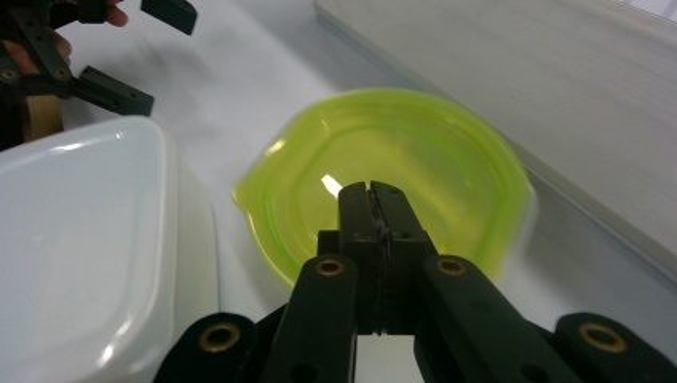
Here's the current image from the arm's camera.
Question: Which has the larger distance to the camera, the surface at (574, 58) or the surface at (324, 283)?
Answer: the surface at (574, 58)

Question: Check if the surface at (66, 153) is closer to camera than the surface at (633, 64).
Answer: yes

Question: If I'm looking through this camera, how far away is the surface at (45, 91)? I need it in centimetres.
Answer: approximately 19.7 centimeters

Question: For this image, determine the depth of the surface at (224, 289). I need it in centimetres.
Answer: approximately 18.9 centimeters

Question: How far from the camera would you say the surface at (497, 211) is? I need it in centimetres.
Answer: approximately 17.5 centimeters

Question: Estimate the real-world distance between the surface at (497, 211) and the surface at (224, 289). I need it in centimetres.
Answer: approximately 15.0 centimeters

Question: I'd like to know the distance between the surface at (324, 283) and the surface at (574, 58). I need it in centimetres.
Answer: approximately 24.4 centimeters

